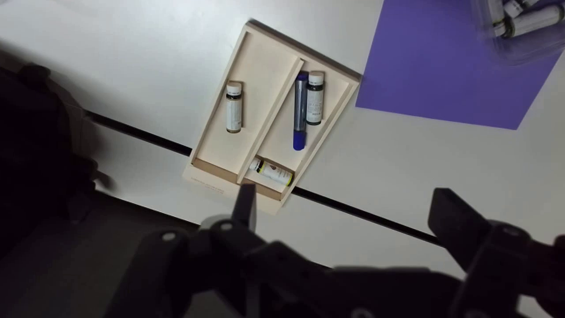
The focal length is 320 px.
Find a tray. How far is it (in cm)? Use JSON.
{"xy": [269, 57], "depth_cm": 47.2}
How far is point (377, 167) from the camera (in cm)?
56.7
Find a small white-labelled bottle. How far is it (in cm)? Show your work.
Location: (315, 99)
Endpoints: (313, 125), (316, 71)
Apparent size = √((316 − 313)² + (125 − 71)²) = 54 px
Physical size ≈ 8.0 cm
Distance = focal length × physical size ÷ apparent size = 320 × 8.0 ÷ 54 = 47.4 cm
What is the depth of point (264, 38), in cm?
44.9
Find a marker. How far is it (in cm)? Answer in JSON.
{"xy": [300, 108], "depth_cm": 49.6}
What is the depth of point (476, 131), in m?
0.520
